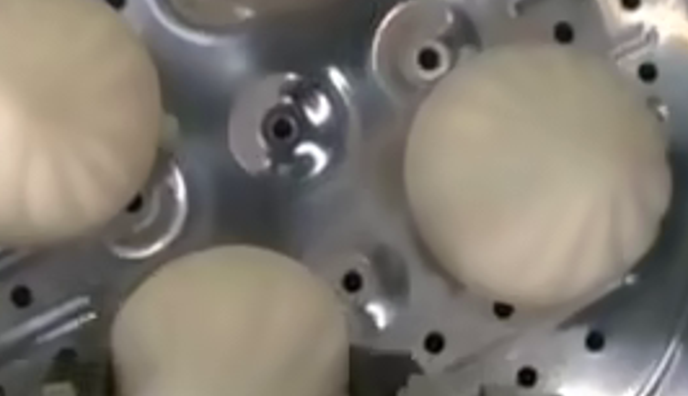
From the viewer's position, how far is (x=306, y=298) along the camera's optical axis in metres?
0.239

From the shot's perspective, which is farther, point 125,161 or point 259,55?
point 259,55

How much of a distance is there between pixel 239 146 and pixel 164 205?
0.029m

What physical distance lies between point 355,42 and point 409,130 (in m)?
0.032

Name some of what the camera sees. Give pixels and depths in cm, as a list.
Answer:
- steamer floor (283, 125): 26.1 cm

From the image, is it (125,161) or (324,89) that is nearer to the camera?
(125,161)

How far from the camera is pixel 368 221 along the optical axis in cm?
26.5

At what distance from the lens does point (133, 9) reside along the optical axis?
253 mm

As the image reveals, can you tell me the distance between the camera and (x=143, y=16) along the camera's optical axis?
0.253 metres

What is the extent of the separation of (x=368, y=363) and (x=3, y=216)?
10.5 centimetres

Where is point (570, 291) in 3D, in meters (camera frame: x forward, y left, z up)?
(0.242, -0.060, -0.025)

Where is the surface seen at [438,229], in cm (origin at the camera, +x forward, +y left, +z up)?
(24.5, -2.5, -0.9)

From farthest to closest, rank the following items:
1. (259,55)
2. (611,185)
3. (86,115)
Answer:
(259,55) > (611,185) > (86,115)

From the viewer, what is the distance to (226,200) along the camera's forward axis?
25.7 cm

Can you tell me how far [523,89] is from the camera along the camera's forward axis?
235 millimetres

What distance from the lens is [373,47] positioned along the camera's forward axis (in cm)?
26.5

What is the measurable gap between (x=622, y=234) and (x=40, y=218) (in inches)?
5.96

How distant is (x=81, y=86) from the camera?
21.0 cm
